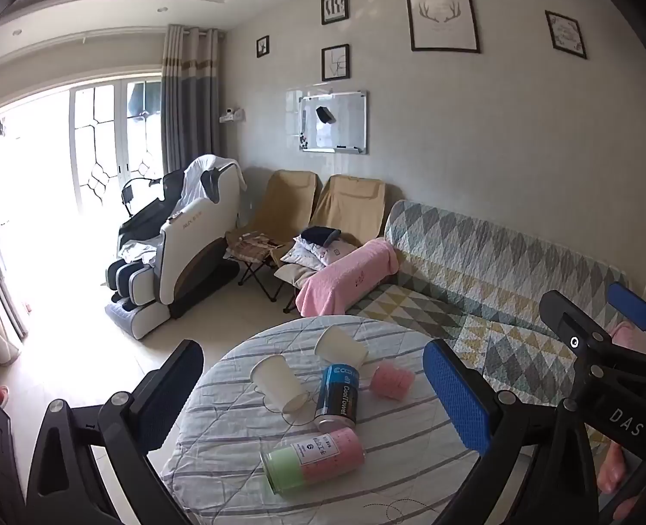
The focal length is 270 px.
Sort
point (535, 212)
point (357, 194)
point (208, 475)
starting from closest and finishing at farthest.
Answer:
point (208, 475), point (535, 212), point (357, 194)

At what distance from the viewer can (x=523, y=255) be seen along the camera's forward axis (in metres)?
1.072

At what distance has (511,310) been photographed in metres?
1.093

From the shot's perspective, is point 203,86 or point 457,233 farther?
point 203,86

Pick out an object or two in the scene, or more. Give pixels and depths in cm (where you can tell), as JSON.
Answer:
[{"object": "round table", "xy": [240, 490]}, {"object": "sofa", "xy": [511, 274], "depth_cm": 109.8}]

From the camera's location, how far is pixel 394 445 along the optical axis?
33.5 centimetres

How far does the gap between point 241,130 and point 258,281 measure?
1.518 metres

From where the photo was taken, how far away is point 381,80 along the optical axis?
4.487ft

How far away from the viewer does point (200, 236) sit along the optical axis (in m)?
1.726

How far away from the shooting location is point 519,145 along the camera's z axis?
102.2 centimetres

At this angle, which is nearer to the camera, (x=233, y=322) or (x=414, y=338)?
(x=414, y=338)

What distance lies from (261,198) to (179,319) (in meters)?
1.356

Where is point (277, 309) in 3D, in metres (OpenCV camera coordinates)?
(-0.324, 0.336, 1.869)

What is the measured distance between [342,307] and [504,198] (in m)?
1.070

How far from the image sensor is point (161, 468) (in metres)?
0.708

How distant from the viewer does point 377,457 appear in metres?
0.317

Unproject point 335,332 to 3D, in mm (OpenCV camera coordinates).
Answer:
(25, 134, 498)

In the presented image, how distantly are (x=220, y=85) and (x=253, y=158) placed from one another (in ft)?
3.384
